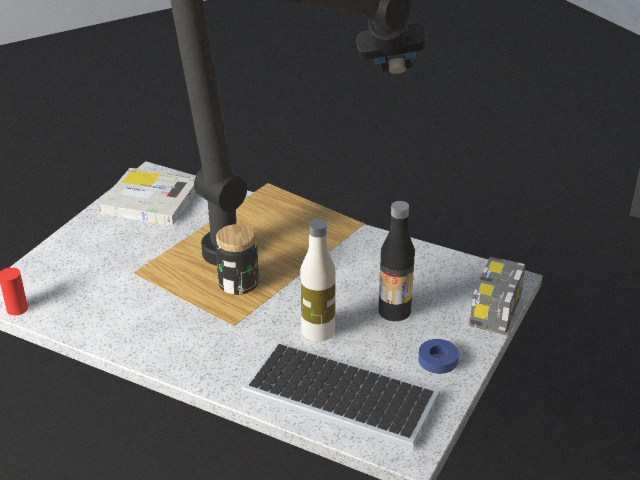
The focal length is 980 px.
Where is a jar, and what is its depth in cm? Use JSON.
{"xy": [237, 259], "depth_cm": 177.9}
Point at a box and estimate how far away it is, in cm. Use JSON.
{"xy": [149, 196], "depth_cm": 206.8}
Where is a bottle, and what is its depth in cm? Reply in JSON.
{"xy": [397, 267], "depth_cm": 170.1}
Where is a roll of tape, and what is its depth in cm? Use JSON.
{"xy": [438, 363], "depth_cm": 165.4}
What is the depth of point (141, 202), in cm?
204.9
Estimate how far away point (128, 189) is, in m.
2.09
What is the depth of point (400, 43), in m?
1.89
